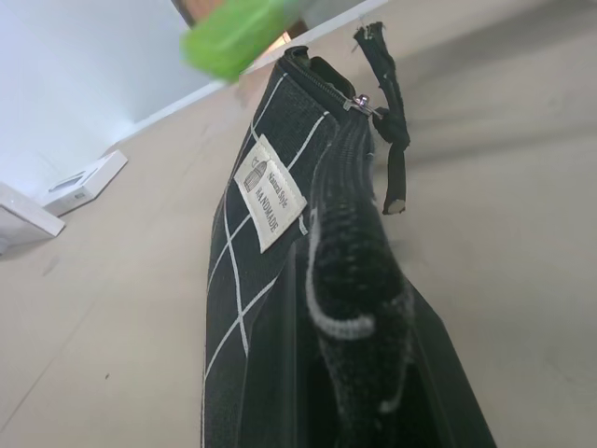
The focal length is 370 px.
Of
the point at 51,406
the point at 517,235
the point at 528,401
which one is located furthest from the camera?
the point at 51,406

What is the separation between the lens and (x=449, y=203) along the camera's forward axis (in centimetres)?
18.0

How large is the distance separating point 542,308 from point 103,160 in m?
0.591

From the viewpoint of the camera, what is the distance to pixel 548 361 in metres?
0.114

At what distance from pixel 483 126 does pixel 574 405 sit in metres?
0.152

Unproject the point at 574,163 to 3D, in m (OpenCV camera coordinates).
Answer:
(0.122, -0.025, 0.161)

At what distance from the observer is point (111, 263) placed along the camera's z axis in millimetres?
334

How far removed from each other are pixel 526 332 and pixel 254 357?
102mm

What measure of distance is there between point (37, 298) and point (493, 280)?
40.6cm

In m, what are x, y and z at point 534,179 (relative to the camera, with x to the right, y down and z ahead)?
(0.107, -0.018, 0.166)

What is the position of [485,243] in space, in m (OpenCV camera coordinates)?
(0.079, 0.010, 0.155)

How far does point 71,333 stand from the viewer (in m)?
0.279

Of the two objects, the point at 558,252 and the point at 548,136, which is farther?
the point at 548,136

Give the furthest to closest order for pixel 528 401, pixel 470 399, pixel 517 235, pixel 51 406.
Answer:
pixel 51 406, pixel 517 235, pixel 528 401, pixel 470 399

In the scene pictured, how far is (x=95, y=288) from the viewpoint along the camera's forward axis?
1.029ft

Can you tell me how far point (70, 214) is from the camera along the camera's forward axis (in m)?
0.514

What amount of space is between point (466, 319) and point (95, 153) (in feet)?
2.533

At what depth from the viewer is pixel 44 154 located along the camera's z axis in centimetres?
65.4

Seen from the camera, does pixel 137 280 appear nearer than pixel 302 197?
No

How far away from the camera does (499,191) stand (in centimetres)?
17.0

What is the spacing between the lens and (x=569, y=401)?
105 millimetres

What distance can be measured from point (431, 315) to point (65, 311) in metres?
0.333
